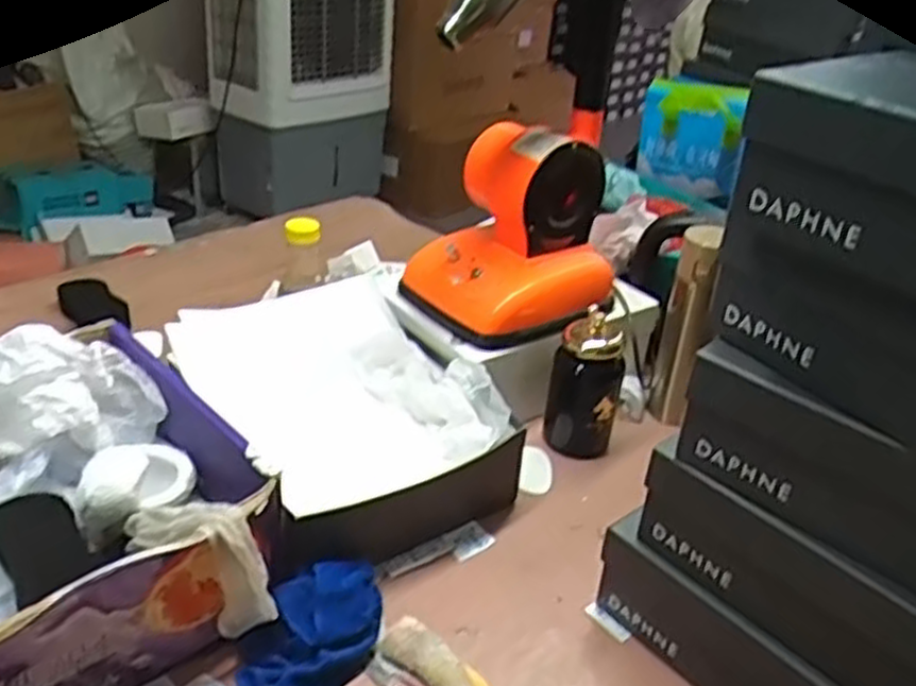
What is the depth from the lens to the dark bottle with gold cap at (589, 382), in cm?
95.5
